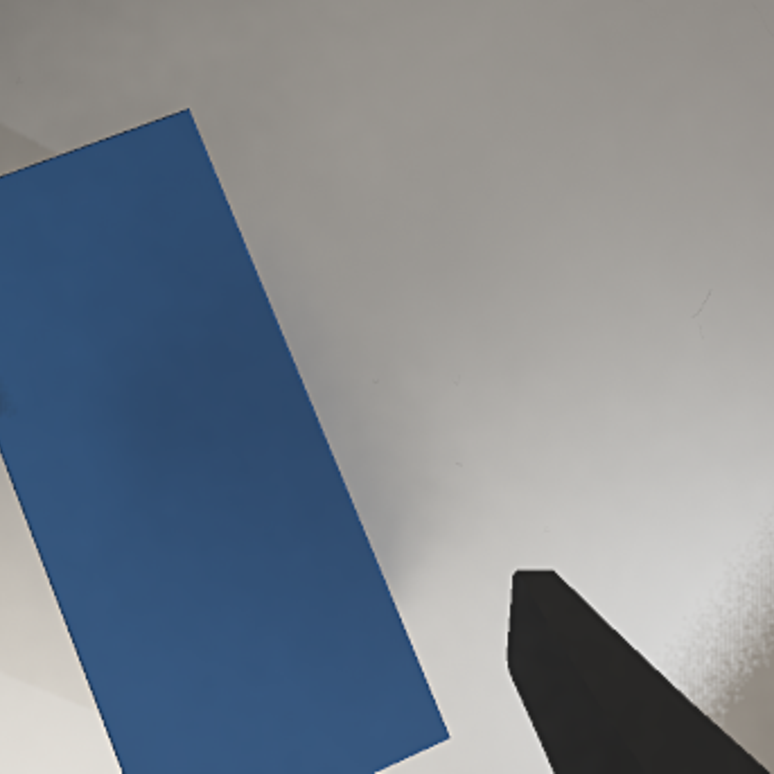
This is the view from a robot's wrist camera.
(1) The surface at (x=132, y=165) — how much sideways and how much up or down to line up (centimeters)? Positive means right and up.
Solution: [-2.2, 5.1]
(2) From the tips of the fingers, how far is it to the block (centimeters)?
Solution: 5.9
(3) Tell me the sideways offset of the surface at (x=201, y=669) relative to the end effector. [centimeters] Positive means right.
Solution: -0.9
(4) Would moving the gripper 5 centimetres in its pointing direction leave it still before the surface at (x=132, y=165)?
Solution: yes
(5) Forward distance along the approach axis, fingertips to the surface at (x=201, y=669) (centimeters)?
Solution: 4.3
